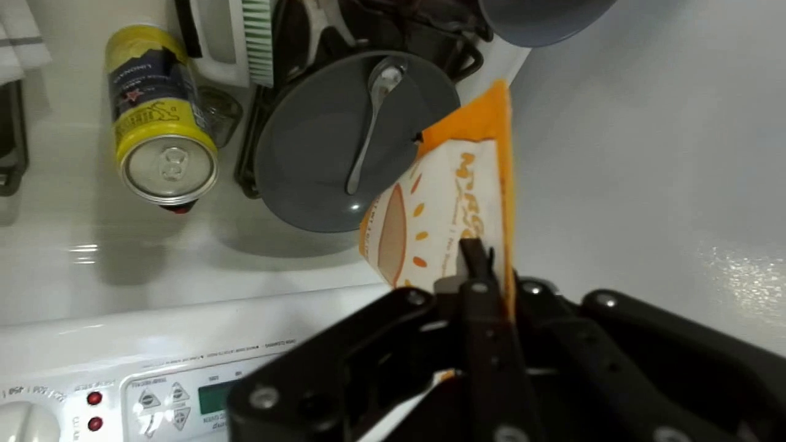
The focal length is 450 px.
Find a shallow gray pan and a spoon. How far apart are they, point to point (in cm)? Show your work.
Shallow gray pan: at (312, 135), depth ≈ 42.5 cm
Spoon: at (389, 71), depth ≈ 39.3 cm
Offset across the image ≈ 8.8 cm
Depth offset = 42.5 - 39.3 = 3.2 cm
Straight-line distance = √(offset across the image² + depth offset²) = √(8.8² + 3.2²) = 9.4 cm
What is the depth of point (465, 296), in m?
0.121
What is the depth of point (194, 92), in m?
0.305
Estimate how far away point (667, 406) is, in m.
0.075
